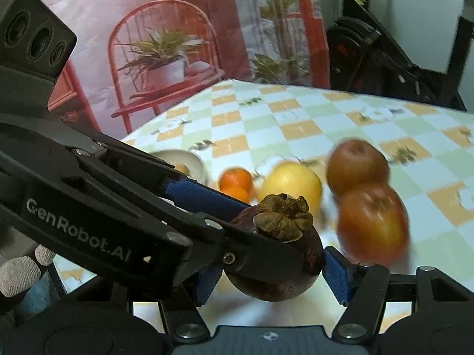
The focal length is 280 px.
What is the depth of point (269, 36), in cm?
99.7
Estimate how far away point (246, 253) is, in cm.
10.4
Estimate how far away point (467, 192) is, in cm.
23.7
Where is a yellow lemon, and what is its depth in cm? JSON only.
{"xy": [293, 179], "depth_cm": 23.1}
